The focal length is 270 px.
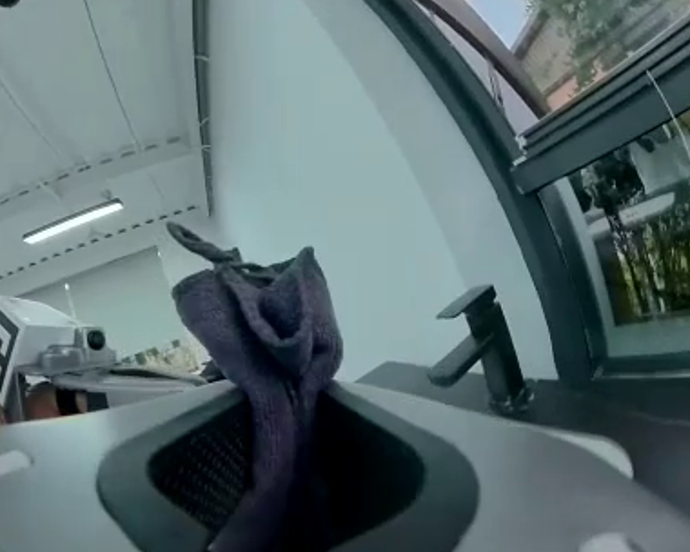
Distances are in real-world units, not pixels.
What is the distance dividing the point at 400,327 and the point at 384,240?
26.1 cm

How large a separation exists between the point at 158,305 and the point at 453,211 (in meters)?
4.561

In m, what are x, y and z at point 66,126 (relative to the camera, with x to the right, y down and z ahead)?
(-2.238, -1.198, 1.329)

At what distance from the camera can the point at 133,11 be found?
2.967ft

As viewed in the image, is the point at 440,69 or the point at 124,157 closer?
the point at 440,69

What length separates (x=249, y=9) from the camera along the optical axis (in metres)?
0.764

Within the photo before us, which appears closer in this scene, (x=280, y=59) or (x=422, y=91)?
(x=422, y=91)

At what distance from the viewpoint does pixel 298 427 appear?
0.309 feet

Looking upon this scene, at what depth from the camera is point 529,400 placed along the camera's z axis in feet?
1.234

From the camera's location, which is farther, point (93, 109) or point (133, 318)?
point (133, 318)

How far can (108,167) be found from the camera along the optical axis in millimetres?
2020

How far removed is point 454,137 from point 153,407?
72.1 centimetres

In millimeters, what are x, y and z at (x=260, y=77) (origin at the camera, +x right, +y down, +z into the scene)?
(-329, -834, 937)

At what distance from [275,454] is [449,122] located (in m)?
0.728

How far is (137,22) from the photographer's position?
99.1cm

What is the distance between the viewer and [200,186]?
329.0cm

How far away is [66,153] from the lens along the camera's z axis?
156.9cm

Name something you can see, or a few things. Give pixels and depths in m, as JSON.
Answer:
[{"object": "cloth", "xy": [256, 385], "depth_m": 0.087}, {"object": "faucet", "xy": [482, 342], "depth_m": 0.372}]
